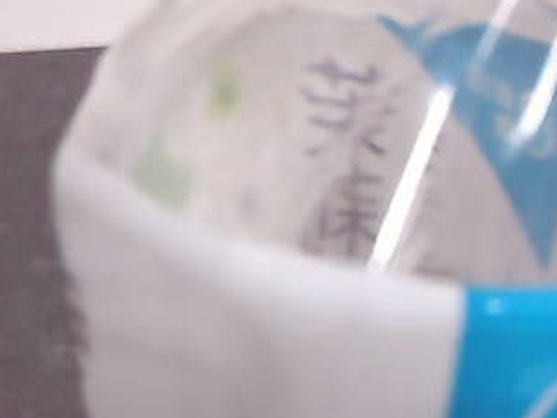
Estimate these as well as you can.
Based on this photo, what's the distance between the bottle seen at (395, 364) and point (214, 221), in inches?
6.9 inches
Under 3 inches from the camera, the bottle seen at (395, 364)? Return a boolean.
true
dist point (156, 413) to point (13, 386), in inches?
10.1 inches
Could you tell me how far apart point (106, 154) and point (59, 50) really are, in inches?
11.6 inches
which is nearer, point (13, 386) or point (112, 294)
point (112, 294)
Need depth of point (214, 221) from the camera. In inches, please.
9.0 inches
